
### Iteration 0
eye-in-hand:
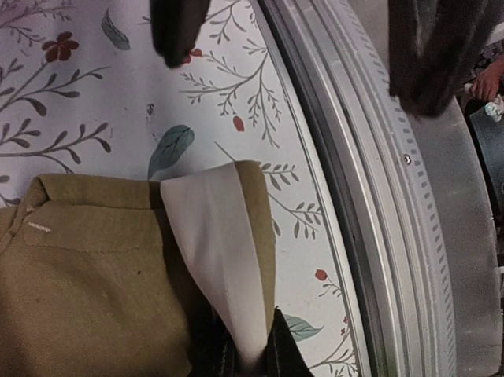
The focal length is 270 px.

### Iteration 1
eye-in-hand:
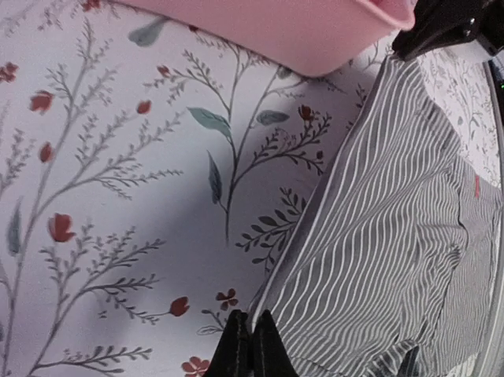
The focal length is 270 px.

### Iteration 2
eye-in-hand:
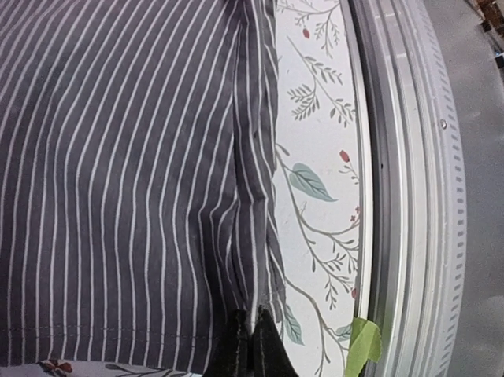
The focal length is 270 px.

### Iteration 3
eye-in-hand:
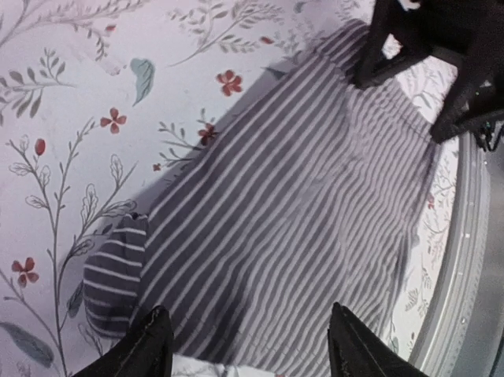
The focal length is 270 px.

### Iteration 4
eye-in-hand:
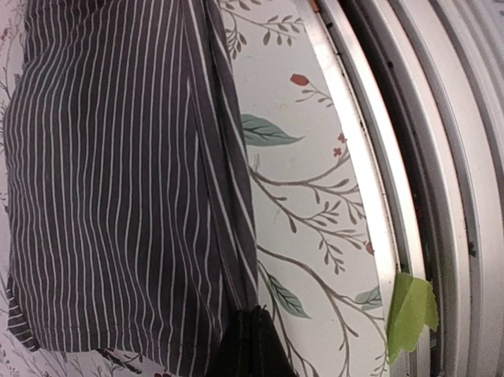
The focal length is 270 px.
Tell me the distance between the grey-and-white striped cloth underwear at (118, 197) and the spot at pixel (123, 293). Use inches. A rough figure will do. About 2 inches, straight-line.
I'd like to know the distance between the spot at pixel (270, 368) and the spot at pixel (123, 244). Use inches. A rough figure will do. I get 3 inches.
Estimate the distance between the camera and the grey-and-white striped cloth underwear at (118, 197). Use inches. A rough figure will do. It's about 5 inches away.
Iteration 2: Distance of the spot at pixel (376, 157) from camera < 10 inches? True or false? True
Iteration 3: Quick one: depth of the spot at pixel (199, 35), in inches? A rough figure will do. The camera is 6 inches from the spot at pixel (199, 35).
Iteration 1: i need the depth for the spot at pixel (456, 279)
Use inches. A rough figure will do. Estimated at 8 inches.
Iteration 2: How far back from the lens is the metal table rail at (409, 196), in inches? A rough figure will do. I'd estimate 7 inches.
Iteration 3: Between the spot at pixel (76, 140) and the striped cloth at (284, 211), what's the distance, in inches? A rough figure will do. I get 4 inches.
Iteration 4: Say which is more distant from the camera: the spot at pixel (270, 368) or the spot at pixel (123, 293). That would be the spot at pixel (123, 293).
